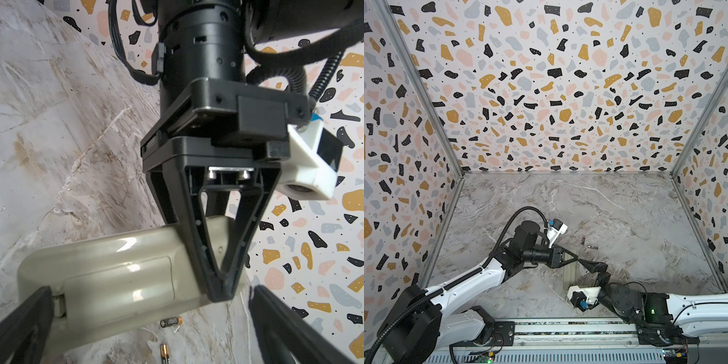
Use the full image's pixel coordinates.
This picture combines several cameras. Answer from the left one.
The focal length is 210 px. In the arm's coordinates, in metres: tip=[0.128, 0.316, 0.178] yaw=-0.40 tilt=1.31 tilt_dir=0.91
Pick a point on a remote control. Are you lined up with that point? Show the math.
Remote control: pixel (118, 249)
Going straight down, the gripper lands at: (127, 304)
Gap right in the picture ≈ -0.012 m
Gap up in the picture ≈ 0.022 m
Picture right, in the arm's axes = (cos(yaw), sin(yaw)) = (cos(-0.40), sin(-0.40)) = (0.921, -0.389)
Picture up, in the arm's axes = (-sin(yaw), cos(yaw)) = (0.389, 0.921)
Move = gap right × picture right + gap up × picture up = -0.012 × (0.921, -0.389) + 0.022 × (0.389, 0.921) = (-0.002, 0.025) m
Goal = tip + move = (0.128, 0.316) + (-0.002, 0.025) = (0.126, 0.341) m
Distance to move = √((-0.002)² + 0.025²) = 0.025 m
Lined up (within 0.02 m)? 0.025 ≥ 0.02, so no
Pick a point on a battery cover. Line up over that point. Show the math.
Battery cover: pixel (118, 284)
Going straight down, the gripper lands at: (127, 304)
Gap right in the picture ≈ -0.008 m
Gap up in the picture ≈ 0.008 m
Picture right, in the arm's axes = (cos(yaw), sin(yaw)) = (cos(-0.40), sin(-0.40)) = (0.921, -0.389)
Picture up, in the arm's axes = (-sin(yaw), cos(yaw)) = (0.389, 0.921)
Move = gap right × picture right + gap up × picture up = -0.008 × (0.921, -0.389) + 0.008 × (0.389, 0.921) = (-0.004, 0.010) m
Goal = tip + move = (0.128, 0.316) + (-0.004, 0.010) = (0.124, 0.326) m
Distance to move = √((-0.004)² + 0.010²) = 0.011 m
Lined up already (within 0.02 m)? 0.011 < 0.02, so yes
